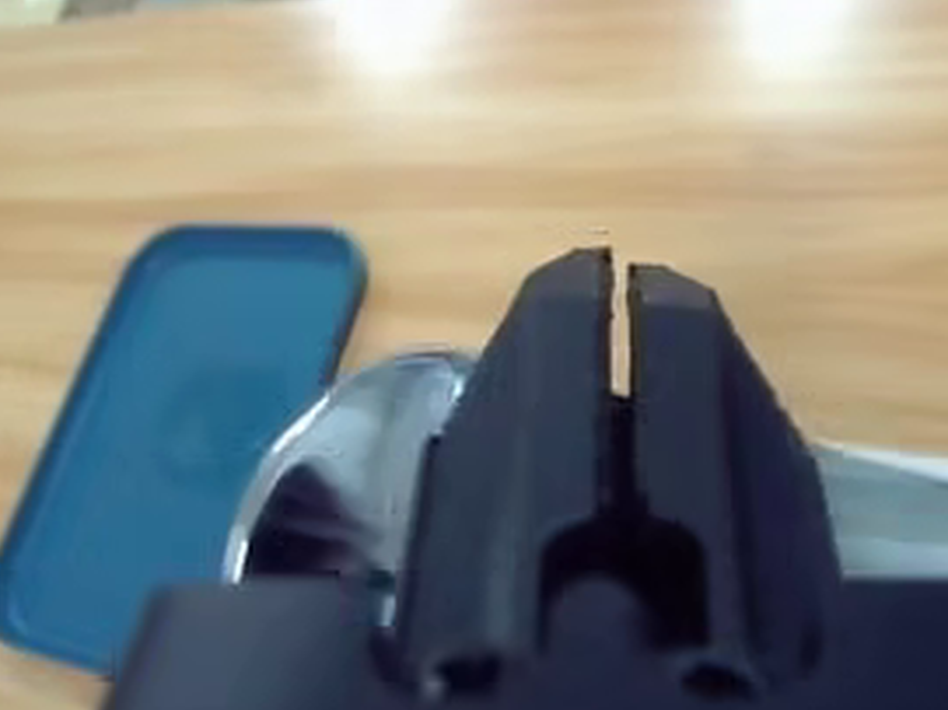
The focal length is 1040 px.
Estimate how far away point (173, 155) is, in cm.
62.8
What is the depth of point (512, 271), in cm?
48.7
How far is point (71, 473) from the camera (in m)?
0.546
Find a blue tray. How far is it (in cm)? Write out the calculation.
Pixel: (218, 344)
Edges: (71, 663), (271, 228)
Size in the image = sqrt((271 - 71)**2 + (663 - 228)**2) = 479 px
Physical size ~ 23.5 cm
Distance from the camera = focal length * physical size / size in the image = 1040 * 23.5 / 479 = 51.0 cm
